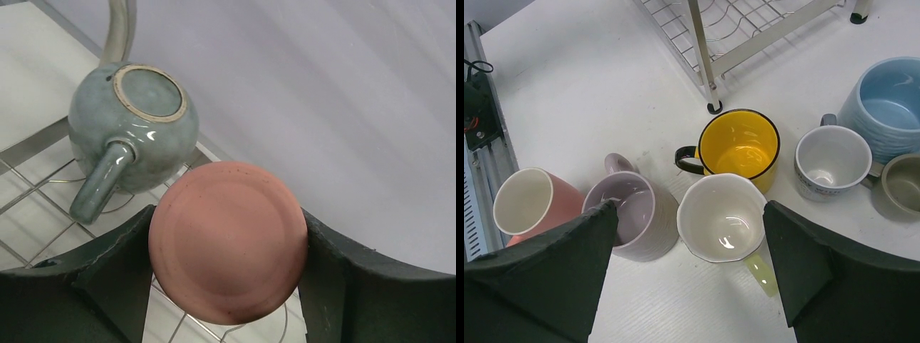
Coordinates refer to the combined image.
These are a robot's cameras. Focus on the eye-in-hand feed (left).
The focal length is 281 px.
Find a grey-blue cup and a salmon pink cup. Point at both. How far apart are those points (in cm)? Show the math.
Grey-blue cup: at (135, 133), depth ≈ 17.3 cm
Salmon pink cup: at (228, 243), depth ≈ 10.3 cm
Offset in the image plane ≈ 7.7 cm
Depth offset = 17.3 − 10.3 = 7.0 cm
Total distance = √(offset in the image plane² + depth offset²) = √(7.7² + 7.0²) = 10.4 cm
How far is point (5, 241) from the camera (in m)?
0.221
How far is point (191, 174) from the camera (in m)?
0.110
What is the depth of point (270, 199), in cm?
10.9
